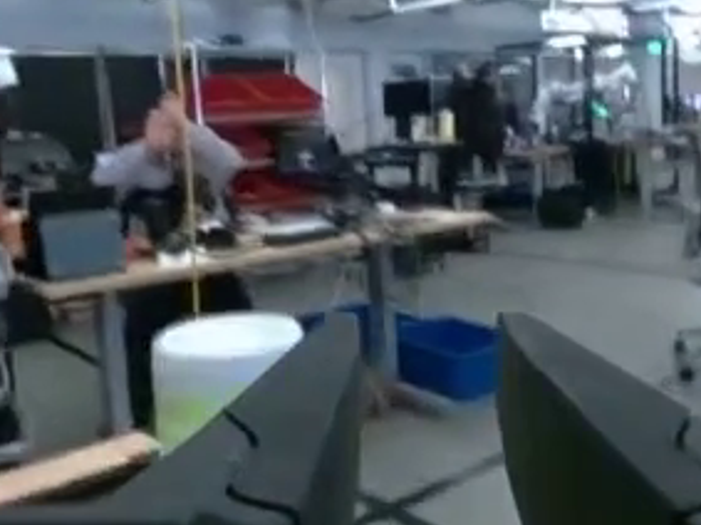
nearer of the spot at <191, 303> and the spot at <504, 201>: The spot at <191, 303>.
the spot at <246, 335> distance to camera: 1.8 feet.
closer one (the spot at <697, 50>, the spot at <162, 172>): The spot at <162, 172>.
proximity winner the spot at <670, 308> vs the spot at <45, 55>: The spot at <670, 308>.
dist the spot at <162, 172> to the spot at <504, 201>: 11.2 feet.
